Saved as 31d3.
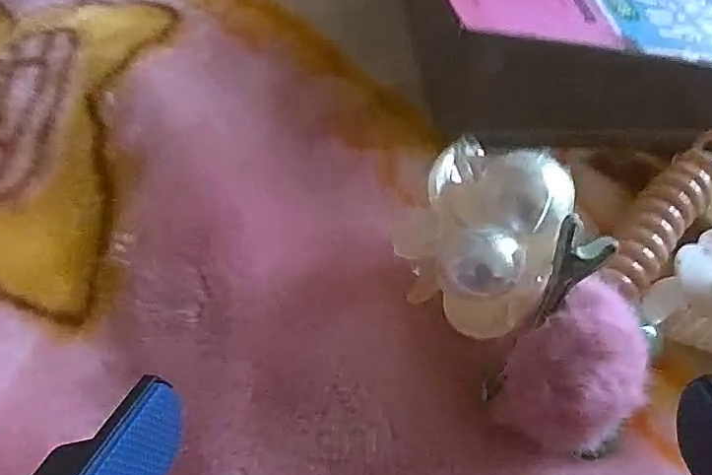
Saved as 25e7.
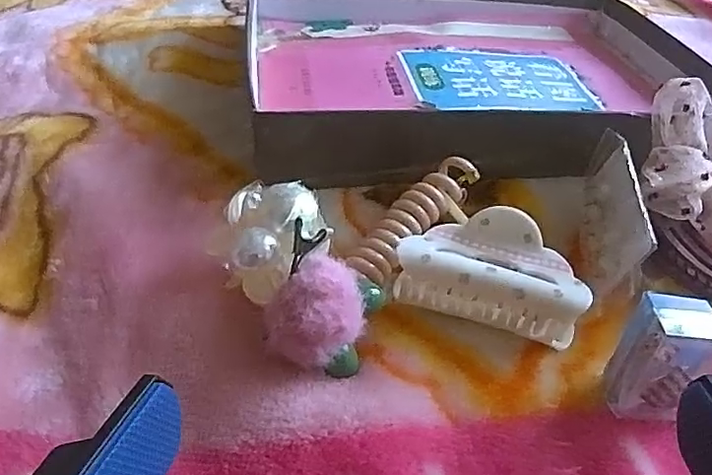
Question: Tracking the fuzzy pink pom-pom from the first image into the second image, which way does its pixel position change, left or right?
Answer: left

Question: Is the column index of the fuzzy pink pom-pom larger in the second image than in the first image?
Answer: no

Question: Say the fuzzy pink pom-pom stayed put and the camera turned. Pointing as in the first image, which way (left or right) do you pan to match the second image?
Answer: right

